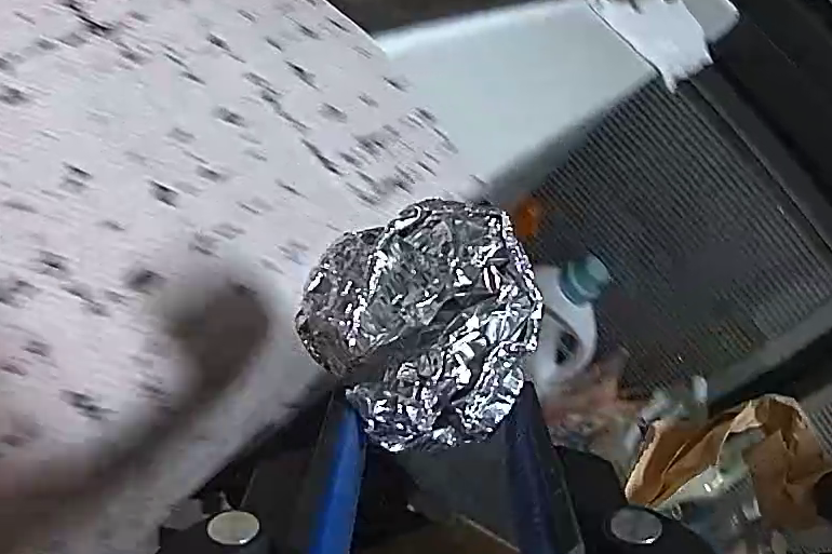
Side to side, the width of the foil snack wrapper near 420,311 is about 4 cm.
In this image, the depth of the foil snack wrapper near 420,311 is roughly 11 cm.
